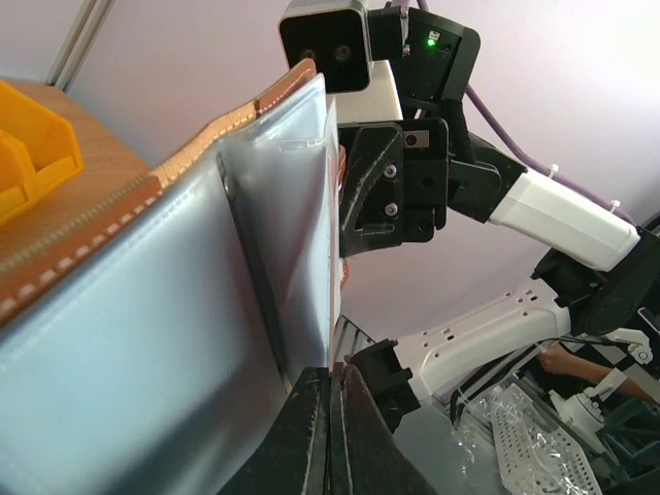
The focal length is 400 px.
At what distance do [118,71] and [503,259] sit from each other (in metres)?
0.80

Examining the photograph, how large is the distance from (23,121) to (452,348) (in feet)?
1.98

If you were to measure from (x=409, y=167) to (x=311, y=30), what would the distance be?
0.286ft

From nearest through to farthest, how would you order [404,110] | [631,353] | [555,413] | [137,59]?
[404,110] → [631,353] → [137,59] → [555,413]

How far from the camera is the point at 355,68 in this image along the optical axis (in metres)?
0.20

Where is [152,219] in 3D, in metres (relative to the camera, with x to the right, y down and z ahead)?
(-0.029, -0.004, 0.067)

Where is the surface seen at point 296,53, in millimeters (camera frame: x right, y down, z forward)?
(-15, -94, 197)

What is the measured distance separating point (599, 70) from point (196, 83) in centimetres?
67.0

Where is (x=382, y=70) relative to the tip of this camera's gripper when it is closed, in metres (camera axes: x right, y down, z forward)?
(0.028, -0.123, 0.110)

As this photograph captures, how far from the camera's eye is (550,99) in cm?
64.0

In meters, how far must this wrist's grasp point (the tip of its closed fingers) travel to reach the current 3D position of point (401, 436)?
0.62

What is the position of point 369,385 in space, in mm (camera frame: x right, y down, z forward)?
(49, 161, 461)

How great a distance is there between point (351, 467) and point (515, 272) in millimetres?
750

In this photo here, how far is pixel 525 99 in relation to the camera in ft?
2.12

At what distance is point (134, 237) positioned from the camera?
6.3cm

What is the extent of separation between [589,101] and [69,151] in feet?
2.53

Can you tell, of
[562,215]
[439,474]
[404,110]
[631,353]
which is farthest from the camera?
[631,353]

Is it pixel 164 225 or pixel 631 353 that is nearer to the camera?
pixel 164 225

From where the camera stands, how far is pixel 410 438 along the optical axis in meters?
0.65

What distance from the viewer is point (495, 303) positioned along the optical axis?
1.531 ft

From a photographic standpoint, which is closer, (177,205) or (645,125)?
(177,205)

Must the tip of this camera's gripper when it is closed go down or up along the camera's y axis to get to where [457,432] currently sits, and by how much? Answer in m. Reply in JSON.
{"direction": "down", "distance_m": 0.319}

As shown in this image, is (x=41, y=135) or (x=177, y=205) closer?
(x=177, y=205)

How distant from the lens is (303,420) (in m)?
0.07

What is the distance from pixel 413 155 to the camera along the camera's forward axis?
8.92 inches

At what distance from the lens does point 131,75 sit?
753mm

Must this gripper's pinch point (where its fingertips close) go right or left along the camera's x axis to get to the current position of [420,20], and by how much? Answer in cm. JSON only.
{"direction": "right", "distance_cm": 5.8}
